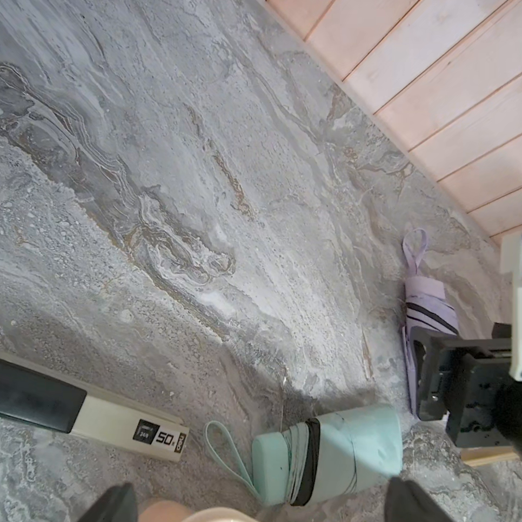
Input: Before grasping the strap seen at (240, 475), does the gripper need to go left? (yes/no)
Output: yes
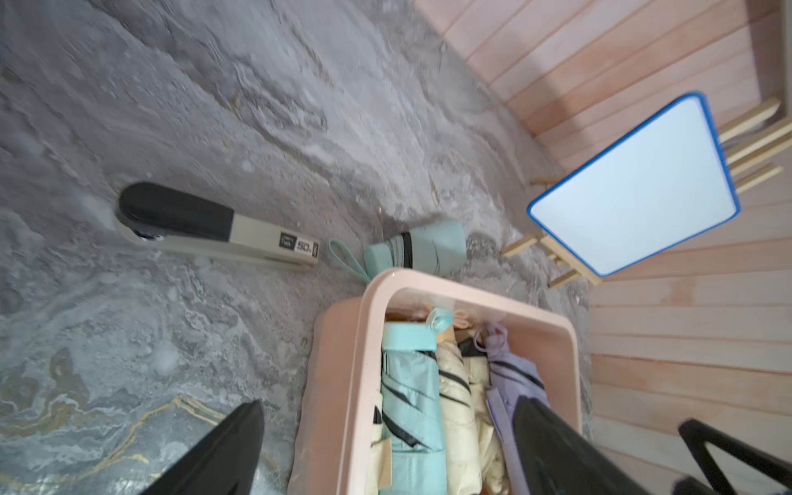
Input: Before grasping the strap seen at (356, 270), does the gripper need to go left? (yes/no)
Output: yes
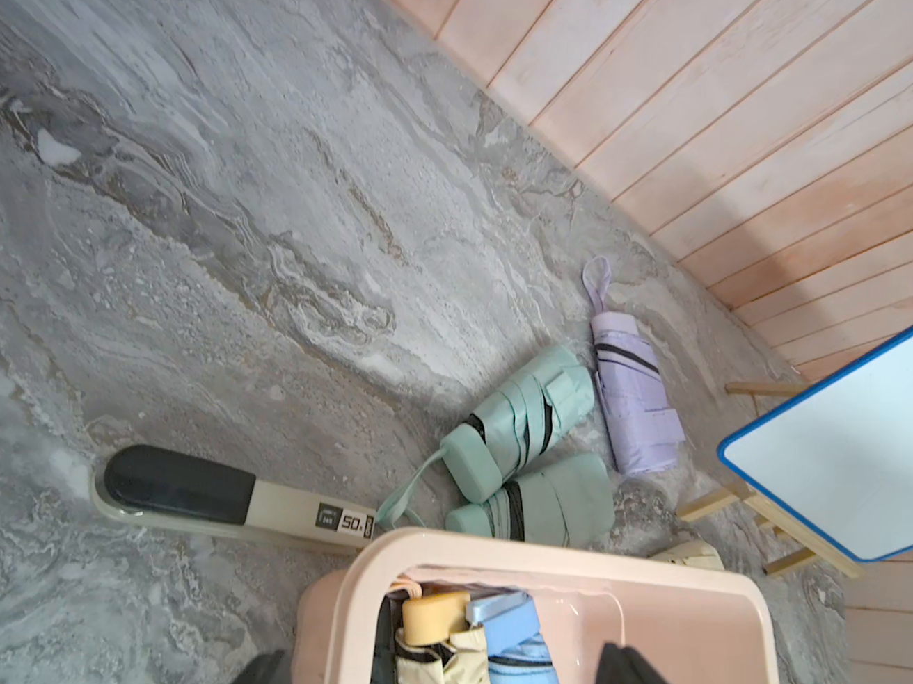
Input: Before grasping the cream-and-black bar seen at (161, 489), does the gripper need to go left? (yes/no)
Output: yes
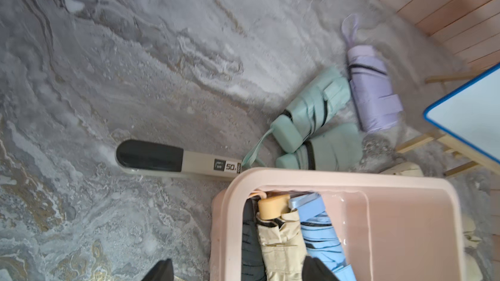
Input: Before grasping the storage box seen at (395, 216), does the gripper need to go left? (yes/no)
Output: no
